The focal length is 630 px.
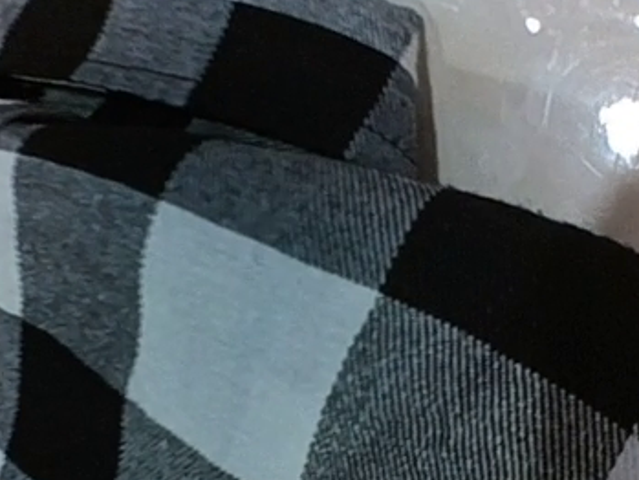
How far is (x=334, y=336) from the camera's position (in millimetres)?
90

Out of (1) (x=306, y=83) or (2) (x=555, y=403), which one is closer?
(2) (x=555, y=403)

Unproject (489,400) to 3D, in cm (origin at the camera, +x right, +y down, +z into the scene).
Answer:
(2.3, 2.1, 7.9)

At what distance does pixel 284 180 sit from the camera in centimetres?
9.8

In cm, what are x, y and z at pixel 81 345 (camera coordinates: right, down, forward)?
(-4.7, 2.0, 11.7)

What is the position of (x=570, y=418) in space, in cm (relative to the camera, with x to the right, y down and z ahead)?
(3.3, 2.2, 7.4)

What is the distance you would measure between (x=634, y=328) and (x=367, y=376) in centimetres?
3.8

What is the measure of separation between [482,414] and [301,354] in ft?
0.093

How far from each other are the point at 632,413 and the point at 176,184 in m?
0.077

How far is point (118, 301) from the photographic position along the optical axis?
110 millimetres

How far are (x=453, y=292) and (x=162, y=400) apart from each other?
56 millimetres

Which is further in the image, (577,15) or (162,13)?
(162,13)

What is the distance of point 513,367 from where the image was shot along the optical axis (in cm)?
7.8

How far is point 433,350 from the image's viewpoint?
8.3 centimetres

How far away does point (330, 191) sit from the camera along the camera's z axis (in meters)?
0.095

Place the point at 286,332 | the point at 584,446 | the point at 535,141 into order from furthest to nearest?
the point at 535,141
the point at 286,332
the point at 584,446

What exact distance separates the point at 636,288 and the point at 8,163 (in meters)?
0.117

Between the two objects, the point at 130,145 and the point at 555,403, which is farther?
the point at 130,145

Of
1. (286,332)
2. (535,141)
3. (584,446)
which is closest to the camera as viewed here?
(584,446)

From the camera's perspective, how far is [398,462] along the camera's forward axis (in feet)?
0.278

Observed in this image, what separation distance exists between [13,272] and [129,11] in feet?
0.220

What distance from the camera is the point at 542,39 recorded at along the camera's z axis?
0.113 m

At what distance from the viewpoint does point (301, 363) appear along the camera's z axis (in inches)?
3.63
